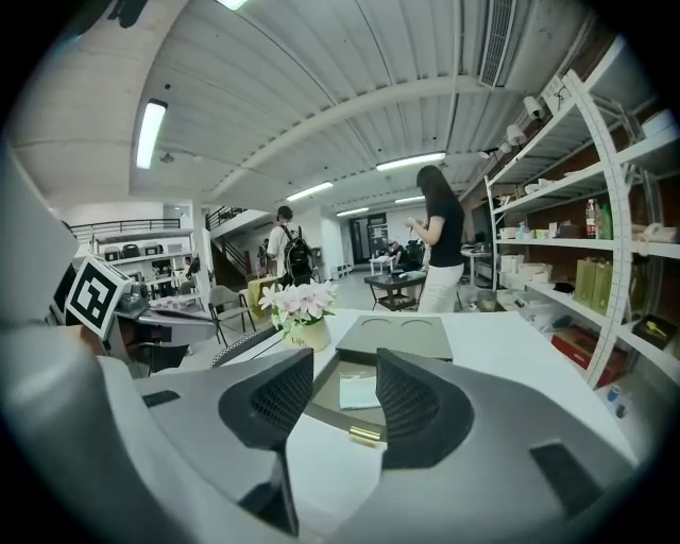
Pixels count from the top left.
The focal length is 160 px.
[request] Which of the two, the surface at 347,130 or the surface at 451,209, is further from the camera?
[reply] surface at 347,130
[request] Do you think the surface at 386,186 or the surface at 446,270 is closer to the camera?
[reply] surface at 446,270
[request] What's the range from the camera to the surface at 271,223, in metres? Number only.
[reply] 4.74
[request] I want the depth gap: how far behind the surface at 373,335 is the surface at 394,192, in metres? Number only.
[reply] 4.32
